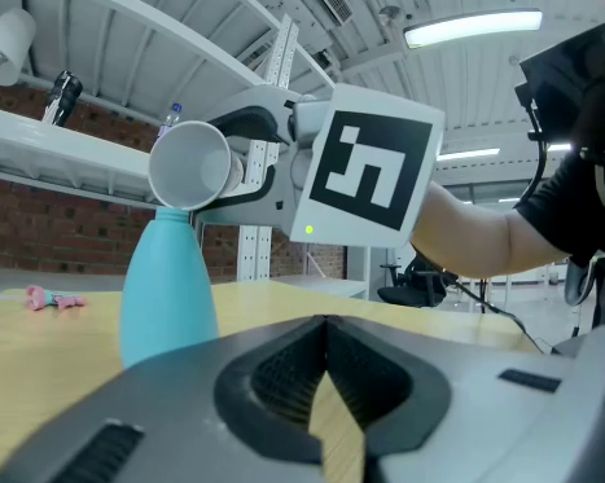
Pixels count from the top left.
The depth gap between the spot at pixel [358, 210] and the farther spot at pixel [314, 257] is 189.1 centimetres.
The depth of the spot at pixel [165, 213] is 13.4 centimetres.
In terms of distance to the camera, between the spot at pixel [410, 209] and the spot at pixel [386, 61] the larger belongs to the spot at pixel [386, 61].
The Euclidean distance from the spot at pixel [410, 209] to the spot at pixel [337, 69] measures 217.8 centimetres.
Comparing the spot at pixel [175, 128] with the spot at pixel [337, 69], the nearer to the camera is the spot at pixel [175, 128].
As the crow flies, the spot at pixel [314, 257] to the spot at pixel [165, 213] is 187.3 centimetres.
